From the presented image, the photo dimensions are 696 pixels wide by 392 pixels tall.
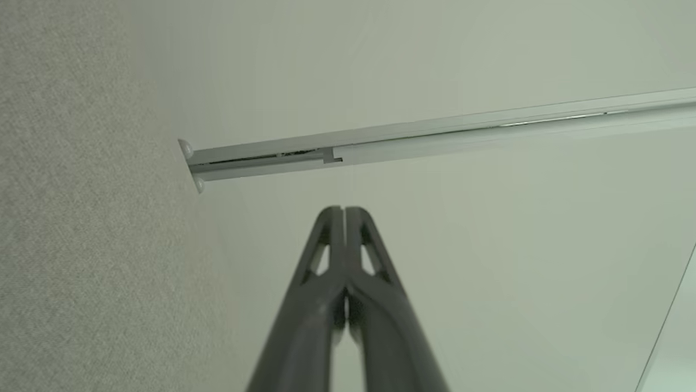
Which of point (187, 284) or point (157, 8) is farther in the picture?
point (157, 8)

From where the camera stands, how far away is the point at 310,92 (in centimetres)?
70.9

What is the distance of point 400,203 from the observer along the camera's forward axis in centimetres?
84.3

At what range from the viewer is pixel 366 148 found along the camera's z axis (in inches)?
30.54

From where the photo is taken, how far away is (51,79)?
225 millimetres

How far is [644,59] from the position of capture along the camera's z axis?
0.72 metres

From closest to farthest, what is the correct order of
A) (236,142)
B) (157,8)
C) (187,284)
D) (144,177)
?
1. (144,177)
2. (187,284)
3. (157,8)
4. (236,142)

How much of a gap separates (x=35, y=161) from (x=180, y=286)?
169 millimetres

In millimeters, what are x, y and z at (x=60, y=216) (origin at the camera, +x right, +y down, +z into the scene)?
(-149, 10, 217)

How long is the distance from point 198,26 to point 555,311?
3.342 ft

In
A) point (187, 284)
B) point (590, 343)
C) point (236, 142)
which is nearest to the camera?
point (187, 284)

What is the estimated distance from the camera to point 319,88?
0.71m

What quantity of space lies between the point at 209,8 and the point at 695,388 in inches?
67.43

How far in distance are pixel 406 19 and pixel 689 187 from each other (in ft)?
2.40

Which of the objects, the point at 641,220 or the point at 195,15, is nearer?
the point at 195,15

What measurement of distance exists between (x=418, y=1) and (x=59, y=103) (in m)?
0.56

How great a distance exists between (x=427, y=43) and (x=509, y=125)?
0.23m

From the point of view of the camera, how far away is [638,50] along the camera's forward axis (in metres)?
0.71

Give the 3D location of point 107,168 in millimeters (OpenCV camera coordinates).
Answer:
(-153, -18, 267)

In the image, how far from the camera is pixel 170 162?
374mm

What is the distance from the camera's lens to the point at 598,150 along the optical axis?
2.670 ft

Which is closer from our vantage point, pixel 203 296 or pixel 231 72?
pixel 203 296

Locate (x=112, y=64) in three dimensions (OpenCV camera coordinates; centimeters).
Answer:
(-16.8, -9.4, 29.7)
